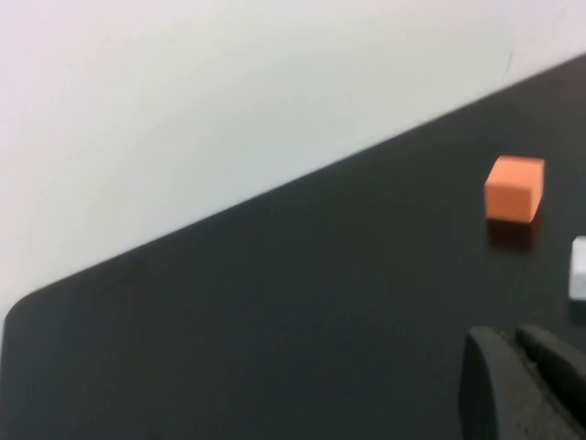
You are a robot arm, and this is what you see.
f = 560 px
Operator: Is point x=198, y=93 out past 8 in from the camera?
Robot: Yes.
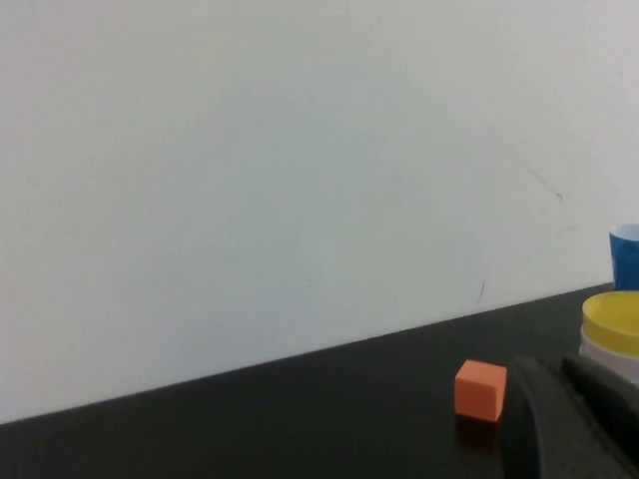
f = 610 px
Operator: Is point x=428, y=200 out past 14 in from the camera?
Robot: Yes.
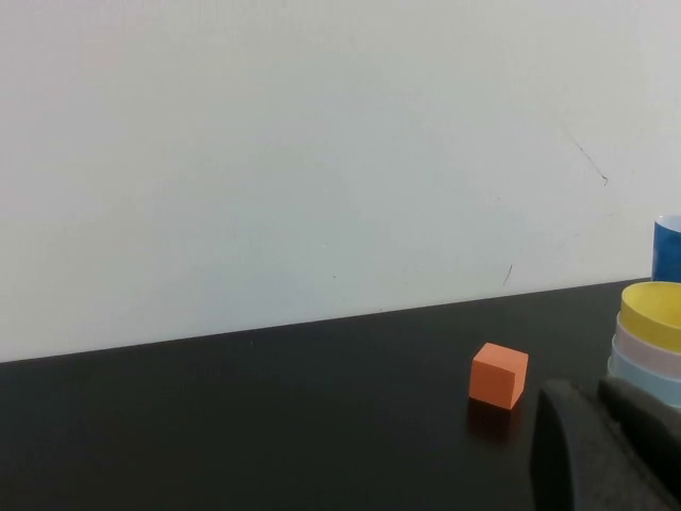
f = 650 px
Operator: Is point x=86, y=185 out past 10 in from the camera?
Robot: Yes.
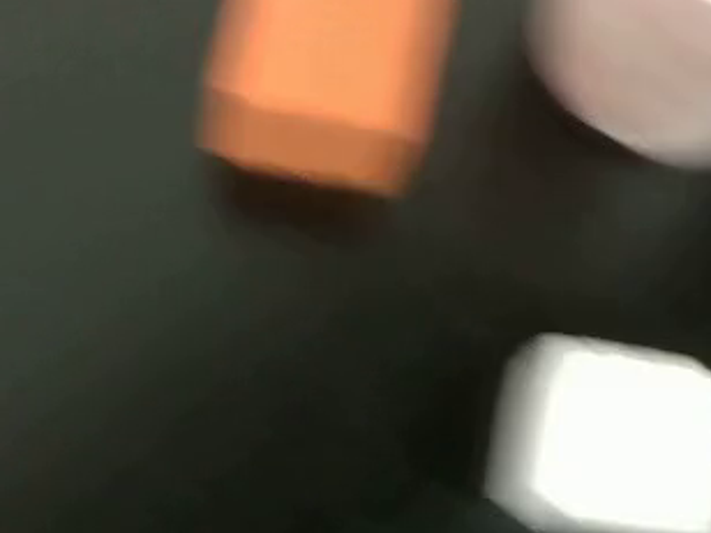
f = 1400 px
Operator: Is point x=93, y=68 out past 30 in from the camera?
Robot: No.
